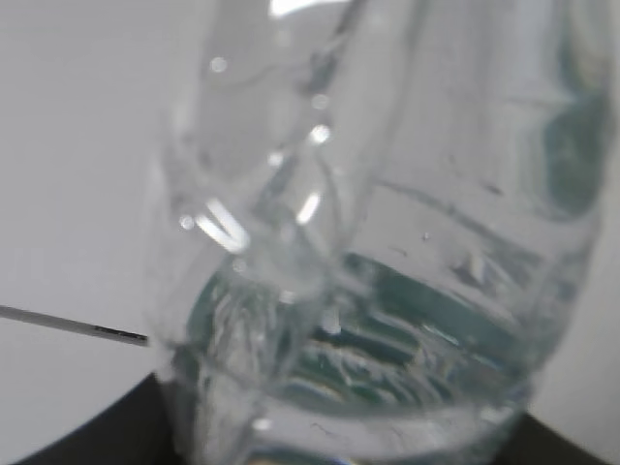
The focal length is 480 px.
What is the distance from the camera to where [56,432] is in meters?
0.33

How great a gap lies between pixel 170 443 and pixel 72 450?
0.047ft

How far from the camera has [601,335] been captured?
0.793ft

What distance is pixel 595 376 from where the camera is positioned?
0.24m

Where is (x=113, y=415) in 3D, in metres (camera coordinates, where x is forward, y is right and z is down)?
(0.077, -0.032, 0.032)

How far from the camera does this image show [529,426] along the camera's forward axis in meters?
0.08

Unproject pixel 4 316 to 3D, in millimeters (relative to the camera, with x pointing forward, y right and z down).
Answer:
(313, -199, 65)

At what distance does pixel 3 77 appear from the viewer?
27.5 centimetres

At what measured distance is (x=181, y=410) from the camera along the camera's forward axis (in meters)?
0.08

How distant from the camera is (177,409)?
8.1 centimetres

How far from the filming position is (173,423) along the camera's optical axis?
0.08 metres

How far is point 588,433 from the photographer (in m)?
0.24

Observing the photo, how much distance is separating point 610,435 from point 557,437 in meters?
0.20

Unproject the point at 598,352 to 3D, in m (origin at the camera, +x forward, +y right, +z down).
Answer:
(0.242, 0.145, 0.068)
